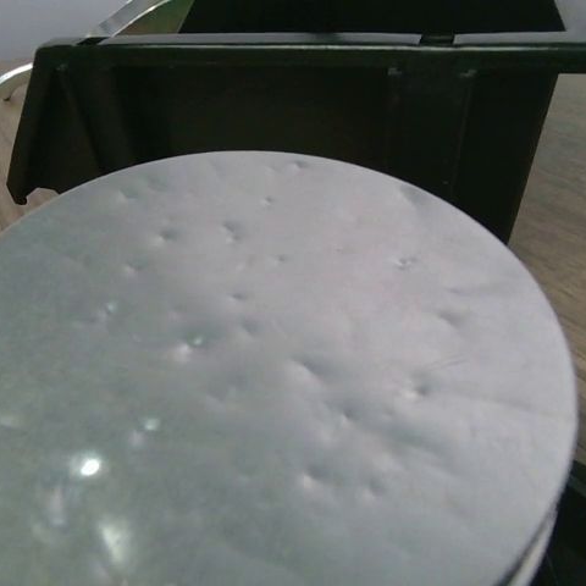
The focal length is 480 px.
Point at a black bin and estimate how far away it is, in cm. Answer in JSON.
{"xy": [429, 92], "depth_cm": 10.3}
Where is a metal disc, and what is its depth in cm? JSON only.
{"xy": [253, 369], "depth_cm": 5.2}
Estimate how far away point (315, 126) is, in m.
0.122
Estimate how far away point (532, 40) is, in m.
0.094
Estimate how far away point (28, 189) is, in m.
0.172
